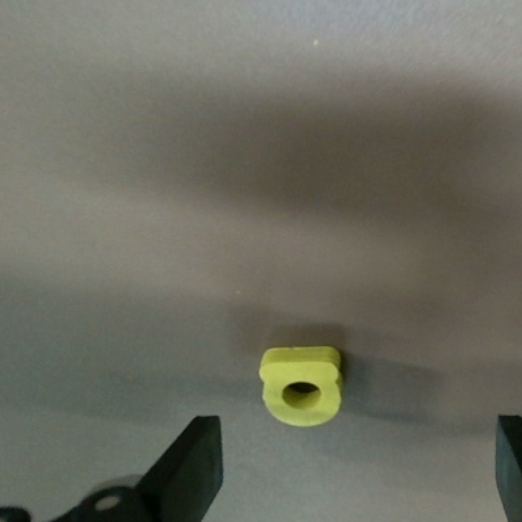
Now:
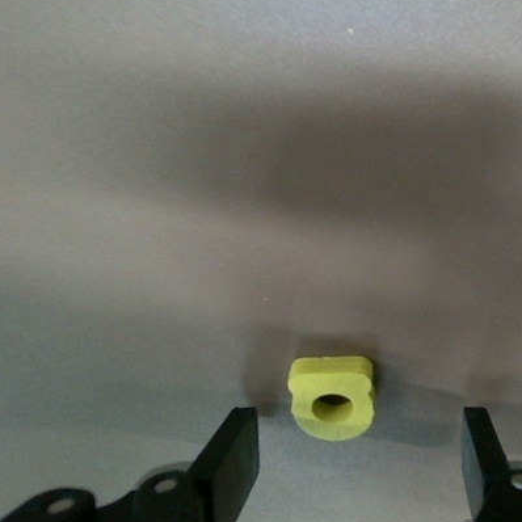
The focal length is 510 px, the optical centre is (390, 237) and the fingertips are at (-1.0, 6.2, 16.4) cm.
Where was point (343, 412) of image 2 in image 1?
[312, 399]
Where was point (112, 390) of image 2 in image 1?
[91, 378]
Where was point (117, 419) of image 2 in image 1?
[95, 406]
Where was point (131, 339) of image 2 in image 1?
[111, 329]
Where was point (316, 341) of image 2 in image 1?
[287, 332]
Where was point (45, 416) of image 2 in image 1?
[26, 403]
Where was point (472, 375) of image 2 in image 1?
[436, 364]
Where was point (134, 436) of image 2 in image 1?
[111, 422]
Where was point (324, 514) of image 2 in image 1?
[296, 498]
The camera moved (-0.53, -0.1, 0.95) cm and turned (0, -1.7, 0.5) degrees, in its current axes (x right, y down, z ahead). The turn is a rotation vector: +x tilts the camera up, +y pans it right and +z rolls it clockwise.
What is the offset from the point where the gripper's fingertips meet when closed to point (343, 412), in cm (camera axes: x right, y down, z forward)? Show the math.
In image 1: (312, 399)
Lens distortion: small, but the point shifts too little to triangulate reliably
Estimated depth: about 15.0 cm
Right of the camera = (x - centre x) * depth / focal length = (343 - 390) * 15.0 / 510 = -1.4 cm
Down from the camera = (y - centre y) * depth / focal length = (412 - 237) * 15.0 / 510 = 5.1 cm
From the fingertips = (right, down, depth) - fingertips = (-1.4, 5.1, 15.0) - (-1.0, 6.2, 16.4) = (-0.4, -1.1, -1.4) cm
Between the fingers? maybe
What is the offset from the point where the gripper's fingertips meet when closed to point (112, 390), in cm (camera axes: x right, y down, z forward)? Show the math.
In image 1: (91, 378)
Lens distortion: small
Without the rotation = (91, 378) rotated by (0, 1.7, -0.5) degrees = (112, 378)
Parallax in y = 378 - 390 = -12 px
Pixels from centre = 378 - 237 = 141 px
Depth = (focal length * move down - pixels from centre * move ahead) / parallax = (510 * (-0.1) - 141 * 0.95) / (-12) = (-51 - 133.95) / (-12) = -184.95 / (-12) = 15.4 cm
Right of the camera = (x - centre x) * depth / focal length = (112 - 390) * 15.4 / 510 = -8.4 cm
Down from the camera = (y - centre y) * depth / focal length = (390 - 237) * 15.4 / 510 = 4.6 cm
From the fingertips = (right, down, depth) - fingertips = (-8.4, 4.6, 15.4) - (-1.0, 6.2, 16.4) = (-7.4, -1.6, -1.0) cm
Between the fingers? no
